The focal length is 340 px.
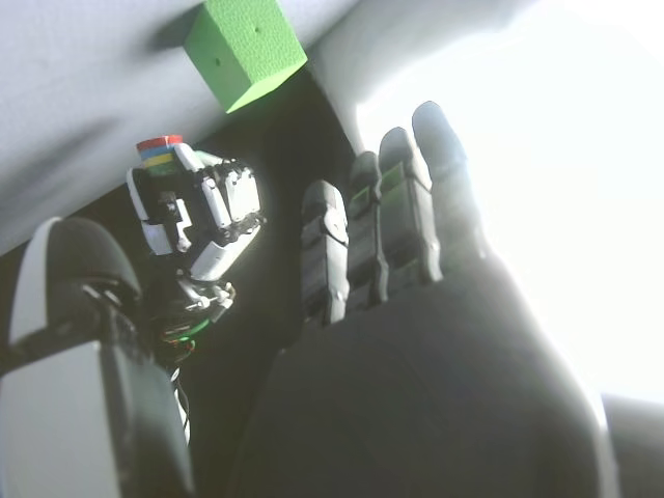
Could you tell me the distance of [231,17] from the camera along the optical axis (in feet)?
0.828

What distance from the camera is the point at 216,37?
0.253m

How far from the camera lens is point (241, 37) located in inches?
10.09

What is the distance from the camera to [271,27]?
275mm
